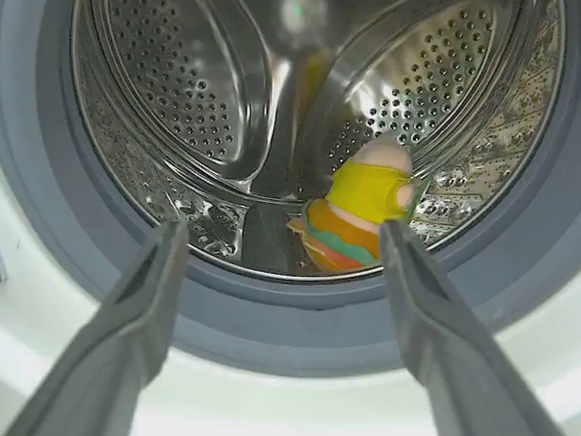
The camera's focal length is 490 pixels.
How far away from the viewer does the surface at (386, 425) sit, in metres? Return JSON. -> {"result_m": 0.359}
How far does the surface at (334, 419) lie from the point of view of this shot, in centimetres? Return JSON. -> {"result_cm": 35.9}
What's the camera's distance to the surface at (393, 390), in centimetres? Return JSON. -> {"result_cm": 34.3}
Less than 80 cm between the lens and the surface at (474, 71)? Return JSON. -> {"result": true}
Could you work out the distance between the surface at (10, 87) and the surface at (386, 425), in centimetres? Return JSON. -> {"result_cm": 32.2}
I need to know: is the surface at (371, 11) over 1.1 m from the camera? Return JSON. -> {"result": false}
